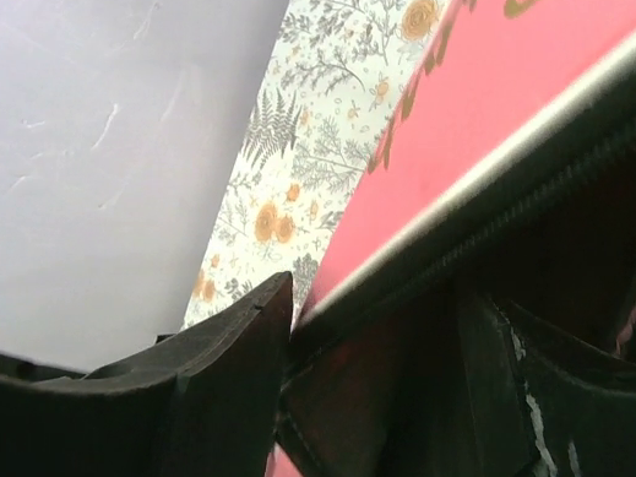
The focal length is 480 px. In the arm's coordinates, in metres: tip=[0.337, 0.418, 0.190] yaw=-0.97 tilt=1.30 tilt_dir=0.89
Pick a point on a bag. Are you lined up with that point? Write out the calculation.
Bag: at (565, 185)
Going straight down, the gripper lands at: (600, 321)
Gap right in the picture ≈ 0.073 m (as if seen from straight overhead; perspective puts the point's pixel left of the landing spot)
Gap up in the picture ≈ 0.006 m
Picture right, in the arm's axes = (cos(yaw), sin(yaw)) = (cos(-0.97), sin(-0.97)) = (0.565, -0.825)
Picture up, in the arm's axes = (-sin(yaw), cos(yaw)) = (0.825, 0.565)
Move = gap right × picture right + gap up × picture up = 0.073 × (0.565, -0.825) + 0.006 × (0.825, 0.565) = (0.046, -0.057) m
Goal = tip + move = (0.337, 0.418) + (0.046, -0.057) = (0.383, 0.361) m
Distance to move = √(0.046² + (-0.057)²) = 0.073 m
Lined up (within 0.02 m)? 0.073 ≥ 0.02, so no
